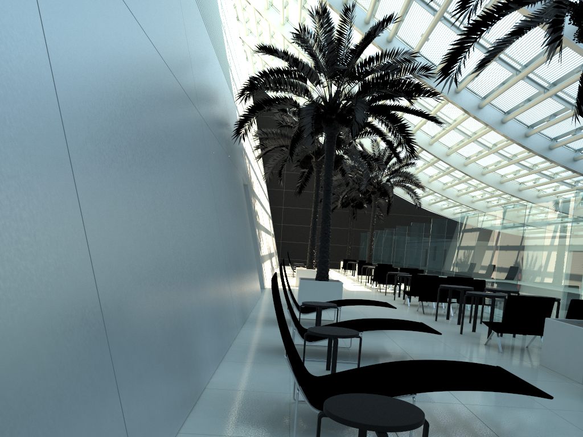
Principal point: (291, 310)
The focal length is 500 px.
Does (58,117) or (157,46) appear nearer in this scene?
(58,117)

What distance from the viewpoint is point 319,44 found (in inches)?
394

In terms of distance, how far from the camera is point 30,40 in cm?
220

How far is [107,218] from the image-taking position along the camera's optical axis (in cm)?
281

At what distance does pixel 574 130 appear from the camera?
52.5 ft

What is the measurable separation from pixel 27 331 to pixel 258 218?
56.3 ft

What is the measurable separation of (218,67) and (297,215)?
964 inches

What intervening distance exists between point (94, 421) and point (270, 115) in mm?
35808

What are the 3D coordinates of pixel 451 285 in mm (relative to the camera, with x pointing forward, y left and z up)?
(10615, -3415, 533)

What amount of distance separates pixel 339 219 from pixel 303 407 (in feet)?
107

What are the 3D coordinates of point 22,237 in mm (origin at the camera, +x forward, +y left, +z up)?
(1881, 1020, 278)

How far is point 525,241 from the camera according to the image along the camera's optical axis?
11.1 m

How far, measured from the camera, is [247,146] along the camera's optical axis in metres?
18.9

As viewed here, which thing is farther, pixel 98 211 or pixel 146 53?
pixel 146 53

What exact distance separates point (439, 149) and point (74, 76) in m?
22.9

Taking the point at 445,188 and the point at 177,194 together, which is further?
the point at 445,188

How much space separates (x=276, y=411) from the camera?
4.15 m

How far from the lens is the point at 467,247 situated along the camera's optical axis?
1404 centimetres

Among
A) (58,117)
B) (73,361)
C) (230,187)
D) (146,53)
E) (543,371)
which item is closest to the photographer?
(73,361)

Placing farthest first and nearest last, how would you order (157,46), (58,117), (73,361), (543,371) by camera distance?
(543,371) > (157,46) > (58,117) > (73,361)

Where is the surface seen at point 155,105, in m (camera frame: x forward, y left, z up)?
(4.44, 1.22, 1.84)

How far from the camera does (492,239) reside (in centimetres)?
1288

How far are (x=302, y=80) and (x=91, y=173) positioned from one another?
31.4 feet
